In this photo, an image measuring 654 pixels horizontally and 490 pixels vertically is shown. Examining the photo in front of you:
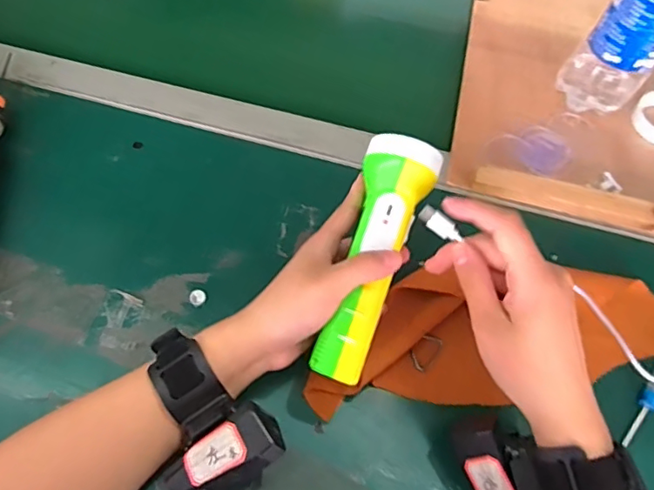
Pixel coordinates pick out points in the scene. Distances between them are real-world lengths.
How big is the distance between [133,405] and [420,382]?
200 mm

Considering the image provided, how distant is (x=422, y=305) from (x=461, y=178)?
13.5 cm

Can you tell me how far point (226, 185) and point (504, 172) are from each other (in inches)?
9.65

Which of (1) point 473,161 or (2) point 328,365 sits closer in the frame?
(2) point 328,365

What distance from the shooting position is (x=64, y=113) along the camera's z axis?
46.3cm

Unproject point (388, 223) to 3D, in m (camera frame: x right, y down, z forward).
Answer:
(0.040, -0.015, 0.362)

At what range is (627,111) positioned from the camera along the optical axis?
52.0cm

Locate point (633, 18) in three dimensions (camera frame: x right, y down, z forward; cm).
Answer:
(23.5, -17.6, 42.6)

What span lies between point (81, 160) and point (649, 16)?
1.563 ft

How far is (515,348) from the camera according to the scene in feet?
1.043

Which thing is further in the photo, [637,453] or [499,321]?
[637,453]

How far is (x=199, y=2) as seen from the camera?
100.8cm

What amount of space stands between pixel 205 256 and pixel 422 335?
0.214 meters

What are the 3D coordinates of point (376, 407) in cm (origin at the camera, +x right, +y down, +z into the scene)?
(3.3, 11.4, 39.7)

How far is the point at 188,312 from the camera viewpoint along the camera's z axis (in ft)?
1.358

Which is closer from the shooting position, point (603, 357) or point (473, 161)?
point (603, 357)

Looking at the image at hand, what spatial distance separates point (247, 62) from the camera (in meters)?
1.074

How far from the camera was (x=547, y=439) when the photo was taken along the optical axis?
0.316 m

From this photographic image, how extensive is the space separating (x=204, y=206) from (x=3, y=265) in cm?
17.6

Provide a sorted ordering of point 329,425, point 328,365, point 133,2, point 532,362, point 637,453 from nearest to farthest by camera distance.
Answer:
1. point 532,362
2. point 328,365
3. point 329,425
4. point 637,453
5. point 133,2

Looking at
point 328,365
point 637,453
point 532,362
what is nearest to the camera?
point 532,362

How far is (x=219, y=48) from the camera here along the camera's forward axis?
1.077 metres

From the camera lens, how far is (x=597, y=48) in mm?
461
